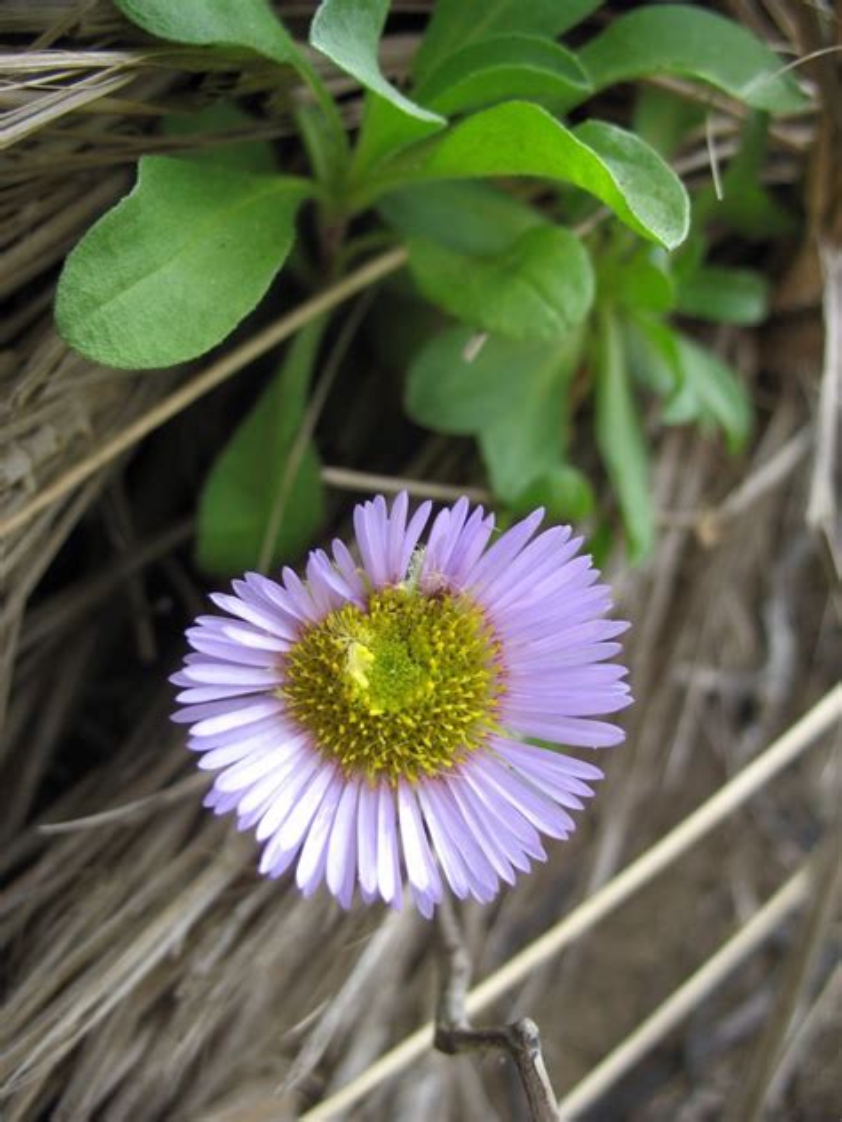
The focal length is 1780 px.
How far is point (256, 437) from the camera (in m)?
0.182
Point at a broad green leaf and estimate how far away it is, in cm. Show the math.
Pixel: (556, 158)
Opposite edges: (404, 155), (684, 194)
Span in the image = sqrt((684 - 404)^2 + (194 - 155)^2) = 283 px
Real span ≈ 2.4 cm
Depth = focal length * real span / span in the image = 1780 * 2.4 / 283 = 15.1 cm
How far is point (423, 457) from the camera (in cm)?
19.2
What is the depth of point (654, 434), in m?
0.206
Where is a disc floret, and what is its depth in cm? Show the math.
Pixel: (397, 684)
Opposite edges: (285, 702), (500, 668)
Span in the image = sqrt((500 - 285)^2 + (702 - 668)^2) = 218 px
Real span ≈ 2.0 cm
Depth = focal length * real span / span in the image = 1780 * 2.0 / 218 = 16.3 cm
